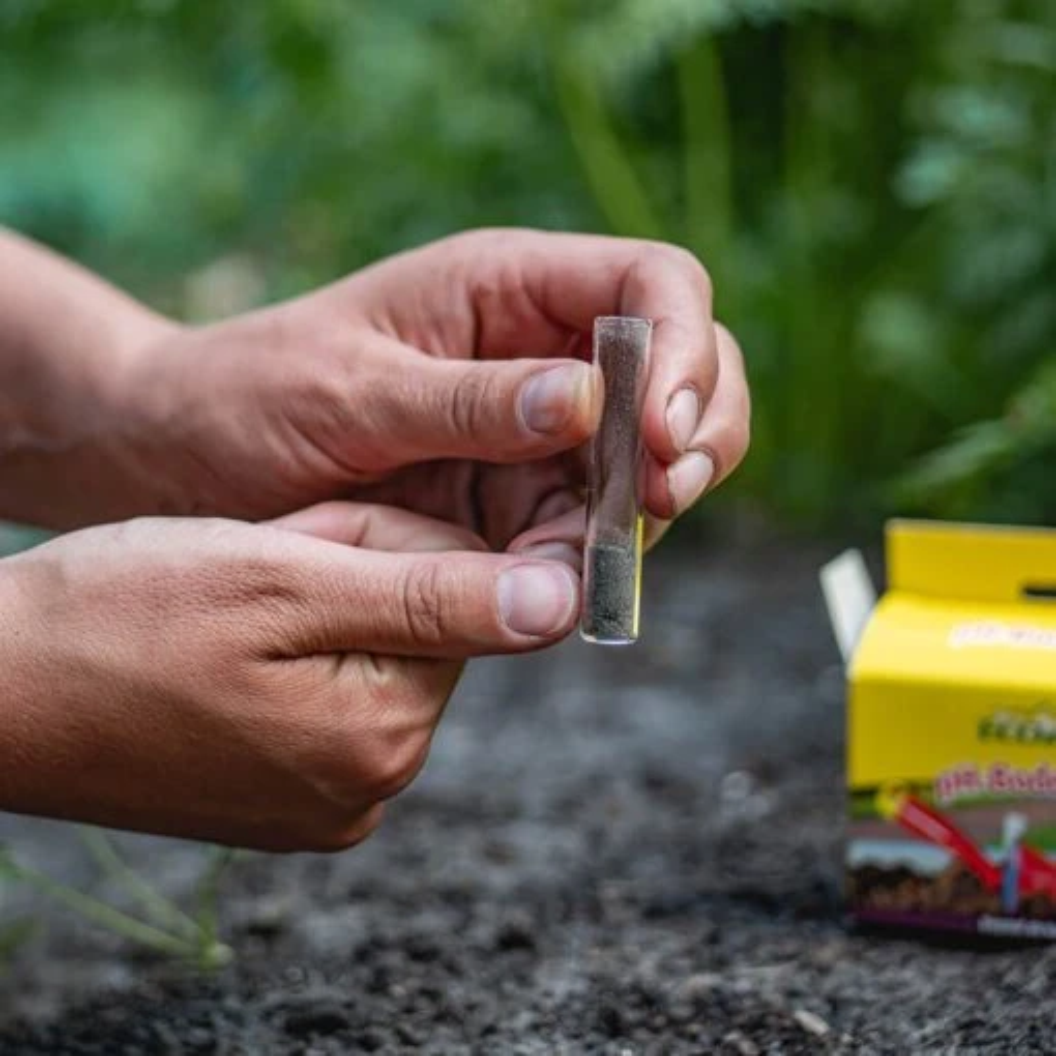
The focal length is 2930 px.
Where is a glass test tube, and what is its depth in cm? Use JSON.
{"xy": [618, 485], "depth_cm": 64.5}
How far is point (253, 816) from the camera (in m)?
0.66
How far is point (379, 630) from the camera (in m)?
0.64
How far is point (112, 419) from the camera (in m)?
0.79
